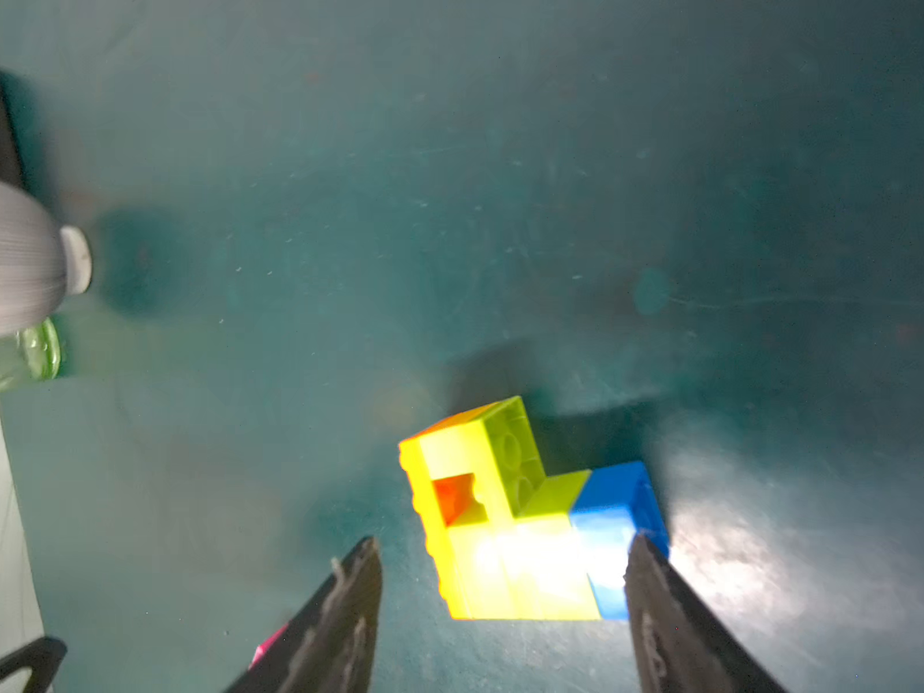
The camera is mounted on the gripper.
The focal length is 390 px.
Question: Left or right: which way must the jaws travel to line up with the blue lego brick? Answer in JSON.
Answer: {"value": "right"}

